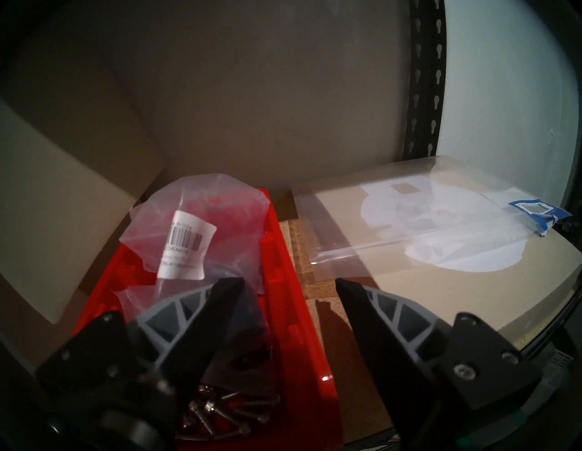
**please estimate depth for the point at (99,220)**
12.4 centimetres

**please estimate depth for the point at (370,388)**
11.2 centimetres

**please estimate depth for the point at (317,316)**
15.6 centimetres

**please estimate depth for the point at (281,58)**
26.6 centimetres

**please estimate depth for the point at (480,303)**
9.9 centimetres

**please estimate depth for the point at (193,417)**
10.1 centimetres

